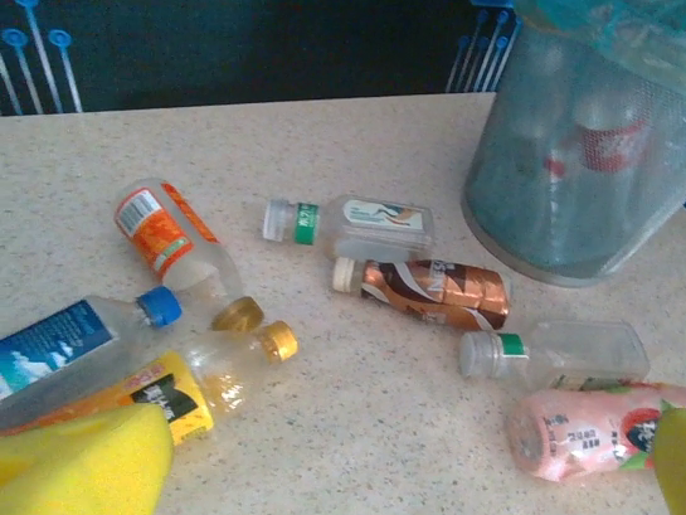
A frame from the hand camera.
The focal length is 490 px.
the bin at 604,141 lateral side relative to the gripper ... Right.
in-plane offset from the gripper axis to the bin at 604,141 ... Right 6.5 inches, then down 1.2 inches.
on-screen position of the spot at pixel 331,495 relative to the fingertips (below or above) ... Below.
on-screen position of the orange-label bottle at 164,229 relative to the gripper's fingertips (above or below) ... Above.
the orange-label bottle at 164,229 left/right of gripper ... Left.
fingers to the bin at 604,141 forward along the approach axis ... 13.8 inches.
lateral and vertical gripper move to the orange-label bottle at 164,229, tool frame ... Left 7.9 inches, then down 3.6 inches.
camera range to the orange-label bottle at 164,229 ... 15.7 inches.
